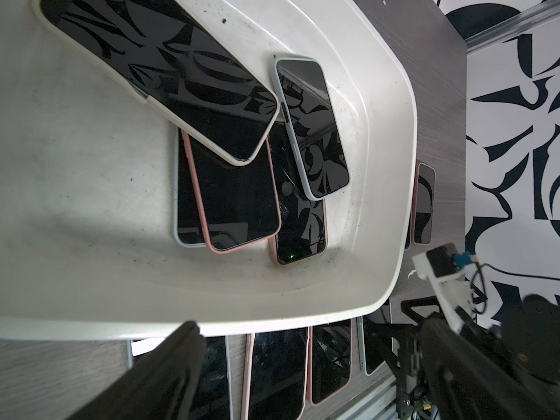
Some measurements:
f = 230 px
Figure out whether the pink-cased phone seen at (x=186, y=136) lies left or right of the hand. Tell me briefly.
Left, that's it.
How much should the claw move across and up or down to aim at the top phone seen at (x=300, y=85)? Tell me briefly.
Just 5mm left and 80mm up.
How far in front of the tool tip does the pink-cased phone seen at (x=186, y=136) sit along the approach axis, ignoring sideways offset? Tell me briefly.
Close to 128mm.
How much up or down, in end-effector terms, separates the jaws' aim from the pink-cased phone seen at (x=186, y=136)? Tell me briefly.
The pink-cased phone seen at (x=186, y=136) is 49mm up.
